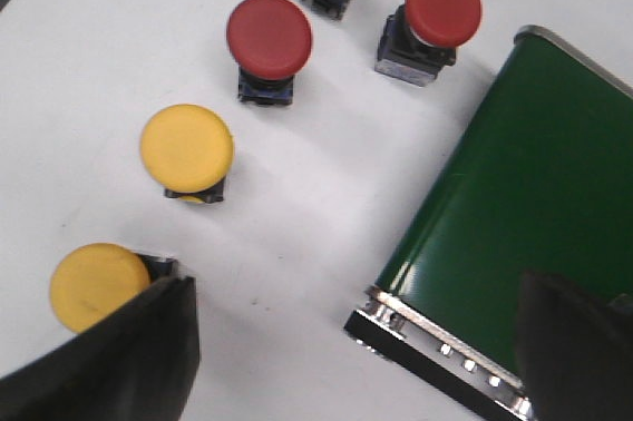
Q: If the photo were rotated 180 degrees, which side would the round yellow button at (x=186, y=142) end up on, right or left?
A: right
Q: Someone directly behind the camera, looking where it looks, wants to face the round yellow button at (x=186, y=142). Should they turn right or left?
A: left
